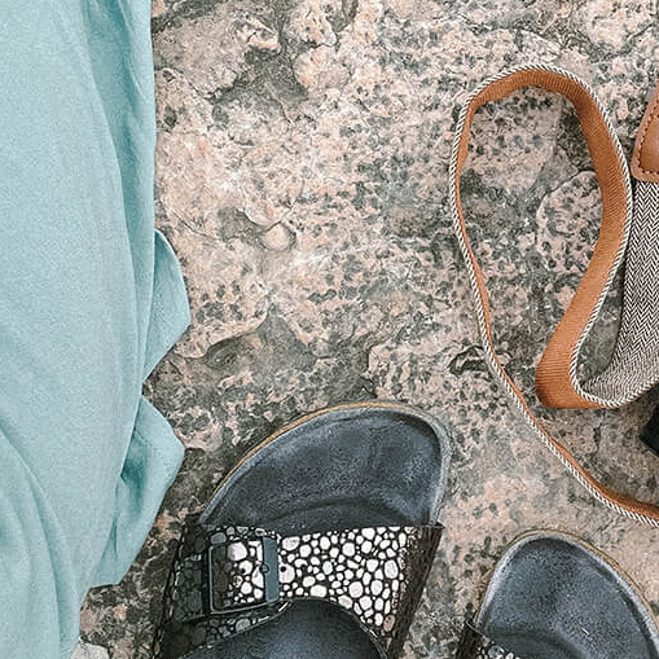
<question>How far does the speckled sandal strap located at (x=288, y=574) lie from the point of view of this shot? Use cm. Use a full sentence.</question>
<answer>The depth at the speckled sandal strap located at (x=288, y=574) is 72.0 centimeters.</answer>
